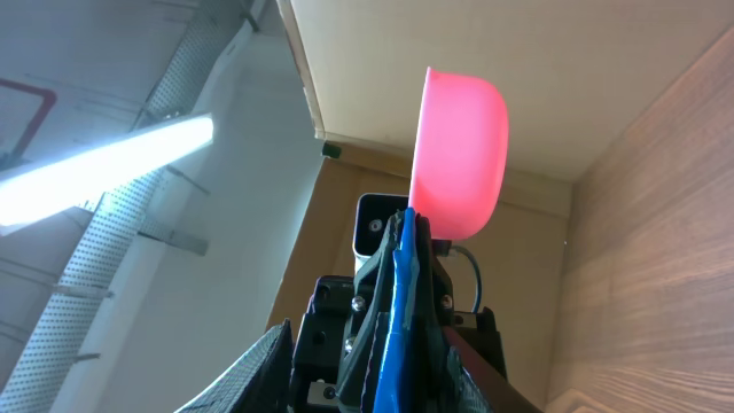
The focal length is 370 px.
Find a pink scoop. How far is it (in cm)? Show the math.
Location: (460, 156)
Edges: (448, 238), (471, 77)
Span in the image = √((471 - 448)² + (238 - 77)²) = 163 px
Real span ≈ 6.6 cm
Depth = focal length · real span / span in the image = 370 · 6.6 / 163 = 15.0 cm
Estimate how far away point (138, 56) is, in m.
1.894
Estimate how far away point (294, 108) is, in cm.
250.6
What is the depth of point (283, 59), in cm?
263.9
